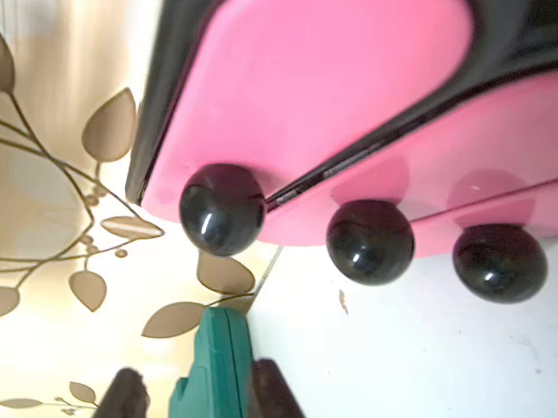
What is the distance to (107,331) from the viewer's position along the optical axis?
53.7cm

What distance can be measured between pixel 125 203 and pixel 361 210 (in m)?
0.31

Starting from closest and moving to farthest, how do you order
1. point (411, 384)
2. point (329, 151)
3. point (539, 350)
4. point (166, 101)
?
point (166, 101), point (329, 151), point (539, 350), point (411, 384)

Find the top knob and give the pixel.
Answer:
(221, 210)

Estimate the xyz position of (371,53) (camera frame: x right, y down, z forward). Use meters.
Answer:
(0.016, -0.027, 0.072)

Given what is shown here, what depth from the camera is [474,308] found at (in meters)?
0.23

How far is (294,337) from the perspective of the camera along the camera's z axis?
0.39 meters

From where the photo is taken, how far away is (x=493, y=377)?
21.7 cm

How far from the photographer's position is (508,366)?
0.21 metres

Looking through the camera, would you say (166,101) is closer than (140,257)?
Yes

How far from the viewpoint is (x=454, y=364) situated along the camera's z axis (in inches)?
9.26

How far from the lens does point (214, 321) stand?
1.573 feet

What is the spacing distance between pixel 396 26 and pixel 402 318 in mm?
230

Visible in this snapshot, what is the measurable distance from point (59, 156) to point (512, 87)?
0.37 m

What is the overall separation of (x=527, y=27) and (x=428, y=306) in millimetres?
203

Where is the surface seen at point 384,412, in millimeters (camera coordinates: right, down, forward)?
(61, 119, 275)

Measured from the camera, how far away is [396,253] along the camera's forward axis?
0.505 feet
